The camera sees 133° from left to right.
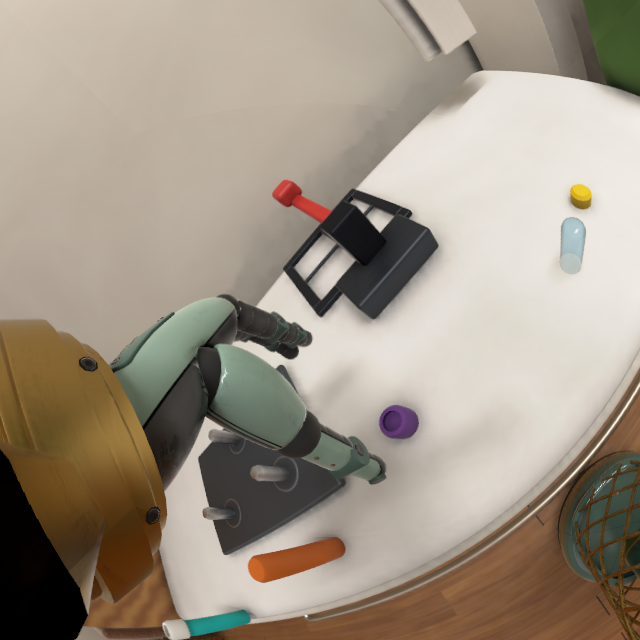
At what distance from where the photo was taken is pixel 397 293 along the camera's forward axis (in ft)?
0.83

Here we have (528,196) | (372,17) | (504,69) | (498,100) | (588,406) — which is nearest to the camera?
(588,406)

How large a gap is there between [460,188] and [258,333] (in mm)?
264

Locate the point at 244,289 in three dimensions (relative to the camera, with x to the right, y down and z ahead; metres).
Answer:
(-0.147, -0.060, 0.523)

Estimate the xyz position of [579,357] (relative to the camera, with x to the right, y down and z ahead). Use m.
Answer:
(0.178, 0.026, 0.129)

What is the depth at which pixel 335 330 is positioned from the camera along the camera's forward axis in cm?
29.3

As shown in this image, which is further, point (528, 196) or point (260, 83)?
point (260, 83)

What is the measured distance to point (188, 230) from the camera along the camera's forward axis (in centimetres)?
41.1

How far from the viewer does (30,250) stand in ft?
0.90

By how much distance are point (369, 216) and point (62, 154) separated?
48.3cm

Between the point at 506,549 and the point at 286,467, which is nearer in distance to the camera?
the point at 286,467

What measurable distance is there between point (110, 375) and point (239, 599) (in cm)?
38.3

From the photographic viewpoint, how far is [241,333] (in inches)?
5.86

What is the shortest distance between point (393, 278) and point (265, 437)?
195 mm

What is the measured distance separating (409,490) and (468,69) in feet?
2.68

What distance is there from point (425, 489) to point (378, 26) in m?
0.69

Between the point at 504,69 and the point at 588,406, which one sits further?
the point at 504,69

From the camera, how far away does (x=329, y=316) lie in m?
0.31

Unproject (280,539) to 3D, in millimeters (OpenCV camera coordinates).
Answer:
(-41, 228, 222)

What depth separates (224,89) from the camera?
0.30m

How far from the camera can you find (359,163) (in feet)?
1.53

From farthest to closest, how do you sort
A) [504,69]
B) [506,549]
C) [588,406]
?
[506,549] → [504,69] → [588,406]

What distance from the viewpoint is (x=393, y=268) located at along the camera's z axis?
0.773 feet
